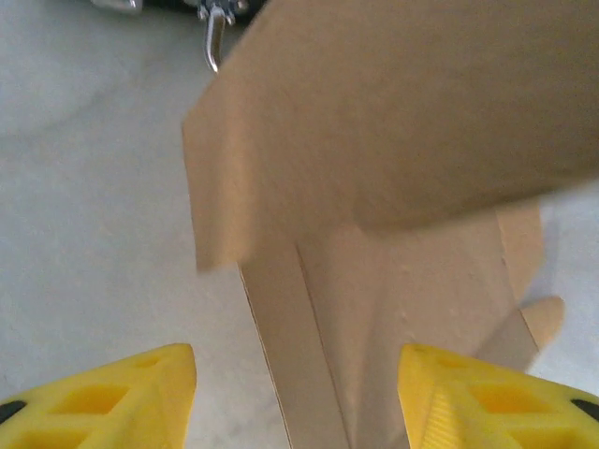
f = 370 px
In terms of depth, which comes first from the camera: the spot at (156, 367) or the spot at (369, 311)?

Of the spot at (369, 311) and the spot at (156, 367), the one nearer the lens is the spot at (156, 367).

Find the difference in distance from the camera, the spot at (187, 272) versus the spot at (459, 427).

The camera's distance to the spot at (187, 272) is greater than its distance to the spot at (459, 427) by 12.9 centimetres.

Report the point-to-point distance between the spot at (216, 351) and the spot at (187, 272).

The segment joining the spot at (216, 351) and the spot at (187, 272) has a length of 4.3 centimetres.

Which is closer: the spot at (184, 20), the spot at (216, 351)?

Between the spot at (184, 20) and the spot at (216, 351), the one closer to the camera is the spot at (216, 351).

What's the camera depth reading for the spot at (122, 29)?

The spot at (122, 29) appears at a camera distance of 20.3 centimetres.

